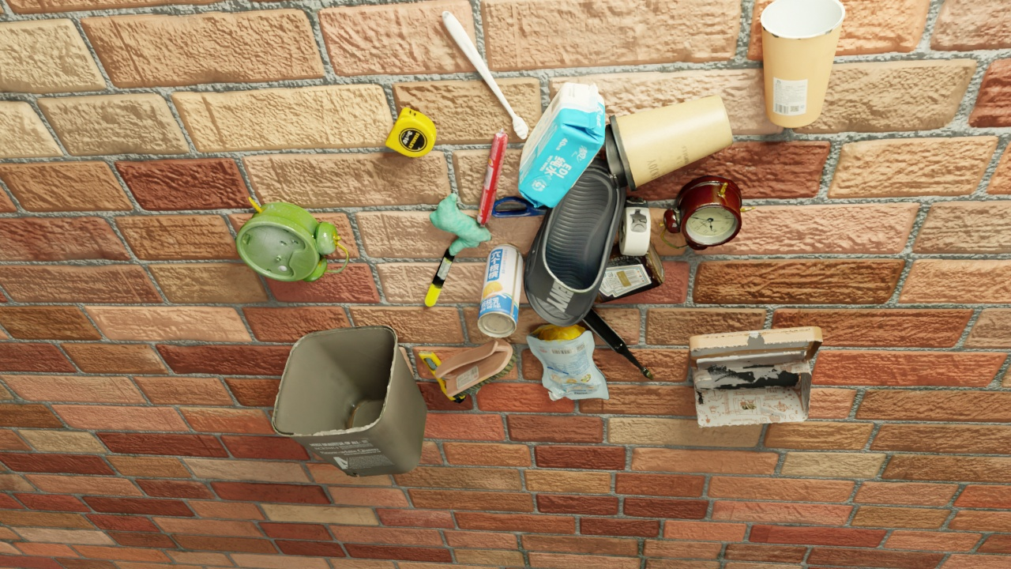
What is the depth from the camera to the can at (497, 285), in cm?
101.4
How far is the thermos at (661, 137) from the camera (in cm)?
84.4
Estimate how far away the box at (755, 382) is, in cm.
110.4
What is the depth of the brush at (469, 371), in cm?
120.6
